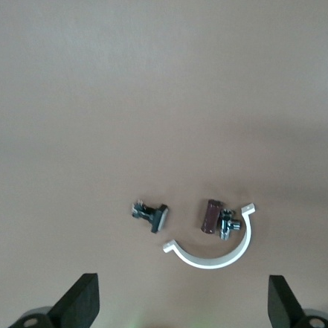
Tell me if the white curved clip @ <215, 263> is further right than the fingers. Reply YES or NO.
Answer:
YES
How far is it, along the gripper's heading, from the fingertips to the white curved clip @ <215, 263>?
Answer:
Measured along the approach axis, the fingertips are short of the white curved clip @ <215, 263> by 412 millimeters.
